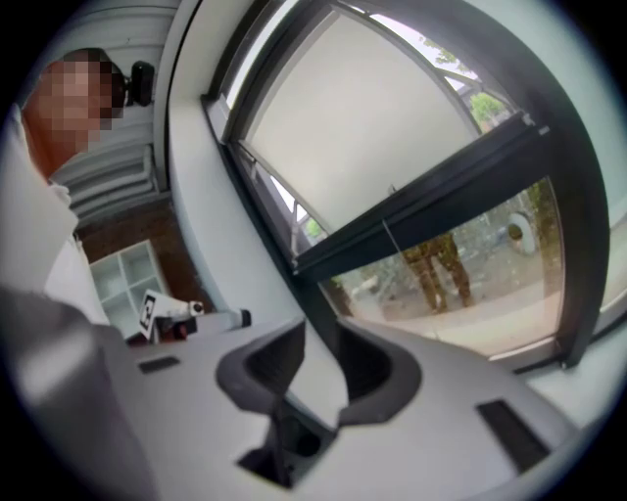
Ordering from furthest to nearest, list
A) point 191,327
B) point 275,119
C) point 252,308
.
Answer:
point 275,119
point 252,308
point 191,327

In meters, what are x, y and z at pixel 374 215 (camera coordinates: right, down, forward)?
(0.139, -0.071, 0.331)

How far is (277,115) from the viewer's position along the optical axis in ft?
1.801

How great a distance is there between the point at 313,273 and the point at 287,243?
18.4cm

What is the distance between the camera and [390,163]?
50.4 centimetres

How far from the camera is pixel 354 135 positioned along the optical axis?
1.633 feet

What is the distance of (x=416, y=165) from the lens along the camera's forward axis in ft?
1.512

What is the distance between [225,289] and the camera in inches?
17.90

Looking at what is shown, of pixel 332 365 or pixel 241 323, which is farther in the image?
pixel 332 365

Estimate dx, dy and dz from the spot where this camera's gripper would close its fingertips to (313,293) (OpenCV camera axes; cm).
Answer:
(-0.6, 15.9, 53.3)

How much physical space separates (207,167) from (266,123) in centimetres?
36.7

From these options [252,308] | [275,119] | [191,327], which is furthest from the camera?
[275,119]

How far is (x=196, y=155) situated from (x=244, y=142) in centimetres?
26.5

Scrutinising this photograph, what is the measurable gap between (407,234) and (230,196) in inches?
27.93

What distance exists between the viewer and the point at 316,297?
2.107ft

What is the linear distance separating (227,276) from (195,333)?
406mm

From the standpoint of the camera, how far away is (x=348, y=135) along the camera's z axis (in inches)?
19.91

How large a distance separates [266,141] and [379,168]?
57.2 centimetres

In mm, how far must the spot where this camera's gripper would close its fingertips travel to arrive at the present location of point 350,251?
323

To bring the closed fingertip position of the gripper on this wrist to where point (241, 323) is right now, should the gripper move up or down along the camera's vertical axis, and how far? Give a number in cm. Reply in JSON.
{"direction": "down", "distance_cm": 3.1}

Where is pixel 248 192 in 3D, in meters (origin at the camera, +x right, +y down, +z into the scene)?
(-0.312, -0.247, 0.624)

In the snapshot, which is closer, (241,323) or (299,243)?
(241,323)

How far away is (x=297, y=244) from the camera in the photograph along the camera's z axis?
0.682m

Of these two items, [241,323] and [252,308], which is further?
[252,308]

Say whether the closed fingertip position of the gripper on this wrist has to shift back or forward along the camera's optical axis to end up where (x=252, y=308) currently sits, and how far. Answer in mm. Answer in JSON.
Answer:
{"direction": "forward", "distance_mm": 380}

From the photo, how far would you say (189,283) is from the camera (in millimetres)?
1181

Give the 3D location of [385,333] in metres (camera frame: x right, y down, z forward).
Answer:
(0.041, 0.052, 0.076)
